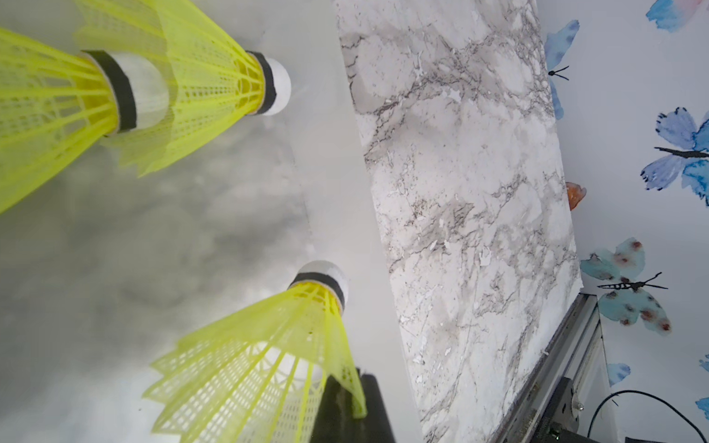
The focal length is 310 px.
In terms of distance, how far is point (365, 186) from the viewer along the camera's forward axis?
0.649 ft

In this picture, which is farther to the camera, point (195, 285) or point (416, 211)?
point (416, 211)

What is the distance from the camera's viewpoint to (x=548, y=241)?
44.1 centimetres

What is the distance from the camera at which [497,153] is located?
13.84 inches

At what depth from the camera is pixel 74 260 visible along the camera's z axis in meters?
0.113

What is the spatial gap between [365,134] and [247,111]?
10.1 cm

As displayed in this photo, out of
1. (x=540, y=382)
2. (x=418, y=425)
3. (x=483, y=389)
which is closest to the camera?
(x=418, y=425)

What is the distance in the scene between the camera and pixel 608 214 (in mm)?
526

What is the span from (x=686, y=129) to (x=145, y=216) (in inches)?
25.17

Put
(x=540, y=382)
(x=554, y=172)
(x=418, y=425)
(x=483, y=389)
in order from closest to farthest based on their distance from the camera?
1. (x=418, y=425)
2. (x=483, y=389)
3. (x=540, y=382)
4. (x=554, y=172)

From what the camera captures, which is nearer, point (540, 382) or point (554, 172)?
point (540, 382)

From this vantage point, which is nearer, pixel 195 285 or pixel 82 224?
pixel 82 224

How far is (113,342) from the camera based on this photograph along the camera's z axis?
0.394 feet

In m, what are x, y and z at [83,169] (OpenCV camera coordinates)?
(-0.104, -0.019, 0.115)

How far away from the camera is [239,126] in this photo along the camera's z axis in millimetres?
157

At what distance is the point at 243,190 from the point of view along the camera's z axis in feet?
0.515

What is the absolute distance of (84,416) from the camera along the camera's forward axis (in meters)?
0.114

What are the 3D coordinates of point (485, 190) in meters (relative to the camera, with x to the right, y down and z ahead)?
(0.137, -0.031, 0.329)

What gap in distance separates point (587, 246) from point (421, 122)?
0.474m

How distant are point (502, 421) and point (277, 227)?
1.029 feet

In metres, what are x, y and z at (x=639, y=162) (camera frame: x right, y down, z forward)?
(0.432, -0.086, 0.482)

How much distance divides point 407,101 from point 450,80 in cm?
7.3

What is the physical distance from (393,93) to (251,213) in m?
0.145
